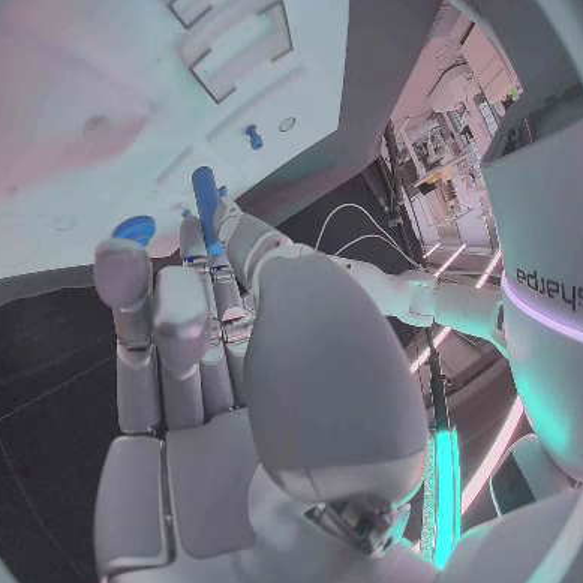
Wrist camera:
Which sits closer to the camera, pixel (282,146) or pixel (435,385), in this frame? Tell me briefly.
pixel (282,146)
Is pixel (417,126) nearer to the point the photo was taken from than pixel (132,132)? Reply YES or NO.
NO.
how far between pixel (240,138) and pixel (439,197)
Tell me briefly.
Estimated: 333.3 centimeters.
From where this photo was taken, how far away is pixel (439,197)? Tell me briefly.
Close to 243.9 centimeters.
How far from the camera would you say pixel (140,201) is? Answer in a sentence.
It's 18.8 centimeters away.
